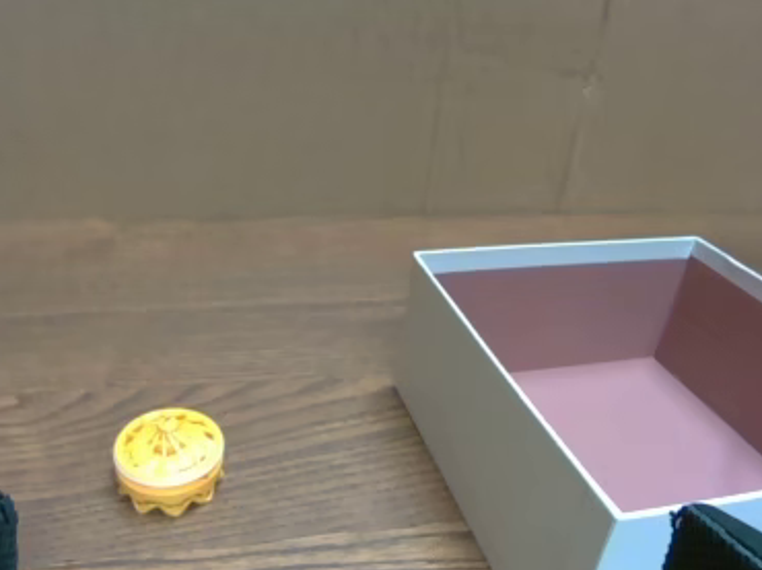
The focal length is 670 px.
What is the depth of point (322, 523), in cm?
31.4
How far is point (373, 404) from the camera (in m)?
0.394
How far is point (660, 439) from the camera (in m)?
0.383
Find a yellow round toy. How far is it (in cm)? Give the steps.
Pixel: (171, 441)
Endpoints: (114, 461), (221, 461)
Size in the image = 221 − 114 = 107 px
Actual size ≈ 4.9 cm
Distance from the camera = focal length × actual size ÷ size in the image = 670 × 4.9 ÷ 107 = 30.7 cm
